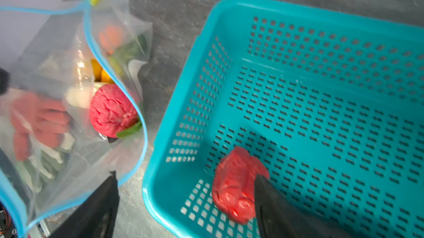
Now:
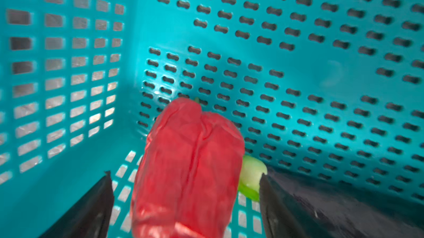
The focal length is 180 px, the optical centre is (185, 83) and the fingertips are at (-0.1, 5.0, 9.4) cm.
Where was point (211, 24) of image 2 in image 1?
[252, 119]
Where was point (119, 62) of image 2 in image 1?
[206, 127]
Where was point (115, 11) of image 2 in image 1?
[210, 104]
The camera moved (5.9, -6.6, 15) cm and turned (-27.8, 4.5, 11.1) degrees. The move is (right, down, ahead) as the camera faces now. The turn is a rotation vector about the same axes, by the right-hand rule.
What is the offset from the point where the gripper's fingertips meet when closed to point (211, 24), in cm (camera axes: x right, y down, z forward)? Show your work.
In image 1: (252, 119)
Lens distortion: small
Without the rotation = (252, 119) rotated by (27.8, -4.5, -11.1) degrees = (235, 18)
Disparity in x = 235 - 211 = 24 px
Pixels from centre = 235 - 185 = 50 px
Depth = (focal length × move right - pixels from centre × move ahead) / disparity = (180 × 5.9 - 50 × 15) / 24 = (1062 - 750) / 24 = 312 / 24 = 13.0 cm
Right of the camera ≈ 1.9 cm
Down from the camera ≈ -4.0 cm
Offset = (right, down, depth) - fingertips = (1.9, -4.0, 13.0) - (-0.1, 5.0, 9.4) = (2.0, -9.0, 3.6) cm
Between the fingers? no
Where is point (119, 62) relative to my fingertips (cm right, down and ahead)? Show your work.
In image 1: (206, 127)
Lens distortion: small
Without the rotation = (206, 127) rotated by (27.8, -4.5, -11.1) degrees = (191, 35)
Disparity in x = 191 - 119 = 72 px
Pixels from centre = 191 - 185 = 6 px
Depth = (focal length × move right - pixels from centre × move ahead) / disparity = (180 × 5.9 - 6 × 15) / 72 = (1062 - 90) / 72 = 972 / 72 = 13.5 cm
Right of the camera = (x - centre x) × depth / focal length = (119 - 185) × 13.5 / 180 = -5.0 cm
Down from the camera = (y - centre y) × depth / focal length = (62 - 83) × 13.5 / 180 = -1.6 cm
Offset = (right, down, depth) - fingertips = (-5.0, -1.6, 13.5) - (-0.1, 5.0, 9.4) = (-4.9, -6.6, 4.1) cm
Between the fingers? no
